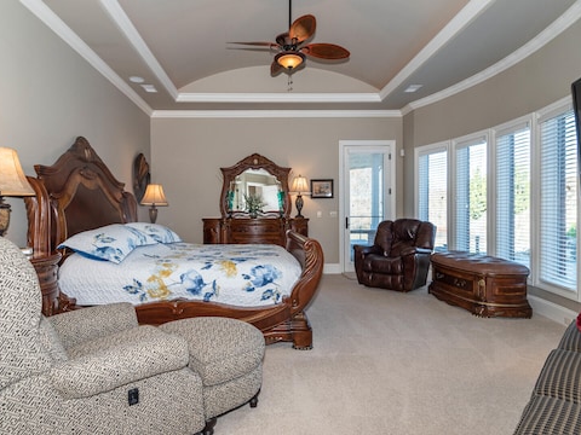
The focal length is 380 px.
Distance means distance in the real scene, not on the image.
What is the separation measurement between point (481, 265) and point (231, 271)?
8.93ft

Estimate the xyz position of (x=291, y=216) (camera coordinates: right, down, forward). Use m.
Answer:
(0.00, -0.01, 6.55)

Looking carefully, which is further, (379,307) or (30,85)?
(379,307)

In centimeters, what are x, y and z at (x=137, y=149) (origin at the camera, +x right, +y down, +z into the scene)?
(-232, -103, 567)

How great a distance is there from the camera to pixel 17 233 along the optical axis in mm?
2915

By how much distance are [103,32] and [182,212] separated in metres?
3.37

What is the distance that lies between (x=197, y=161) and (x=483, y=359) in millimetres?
5094

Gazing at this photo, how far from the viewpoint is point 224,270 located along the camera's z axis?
303 centimetres

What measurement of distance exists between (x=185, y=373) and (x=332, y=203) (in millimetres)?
5169

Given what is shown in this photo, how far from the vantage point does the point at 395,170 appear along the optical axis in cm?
670

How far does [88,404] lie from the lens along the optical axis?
1.41 m

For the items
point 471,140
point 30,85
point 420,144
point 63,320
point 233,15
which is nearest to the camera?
point 63,320

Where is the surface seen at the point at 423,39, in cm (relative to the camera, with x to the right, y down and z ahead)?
(150, -202, 439)

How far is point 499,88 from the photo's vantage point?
4689 millimetres

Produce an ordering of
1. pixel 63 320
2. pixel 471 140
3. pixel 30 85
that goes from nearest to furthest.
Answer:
1. pixel 63 320
2. pixel 30 85
3. pixel 471 140

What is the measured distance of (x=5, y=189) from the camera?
2.20 meters

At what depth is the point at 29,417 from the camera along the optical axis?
50.2 inches

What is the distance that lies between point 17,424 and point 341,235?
5738 mm

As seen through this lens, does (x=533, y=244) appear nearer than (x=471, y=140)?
Yes

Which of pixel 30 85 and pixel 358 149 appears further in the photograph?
pixel 358 149

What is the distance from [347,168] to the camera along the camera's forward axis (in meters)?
6.67

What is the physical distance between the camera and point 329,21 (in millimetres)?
4357

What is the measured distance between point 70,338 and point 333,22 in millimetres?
4112
